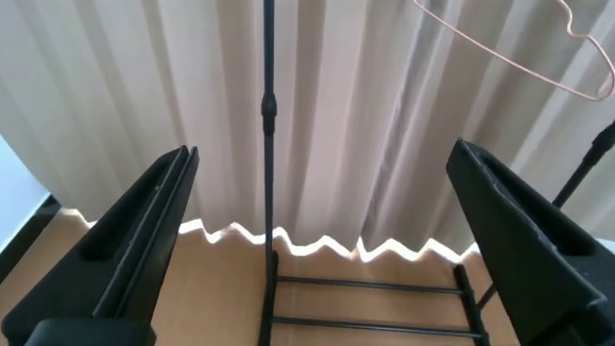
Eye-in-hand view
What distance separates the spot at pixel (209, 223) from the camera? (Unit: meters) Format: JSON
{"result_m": 1.455}

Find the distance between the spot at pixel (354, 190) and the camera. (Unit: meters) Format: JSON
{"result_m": 1.257}

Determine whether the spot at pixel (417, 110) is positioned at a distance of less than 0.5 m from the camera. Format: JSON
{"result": false}

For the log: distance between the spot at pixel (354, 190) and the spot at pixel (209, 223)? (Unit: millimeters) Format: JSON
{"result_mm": 631}

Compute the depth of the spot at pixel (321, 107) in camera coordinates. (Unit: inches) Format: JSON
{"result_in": 40.3}

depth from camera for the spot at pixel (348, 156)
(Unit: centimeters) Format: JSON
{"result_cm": 118.3}

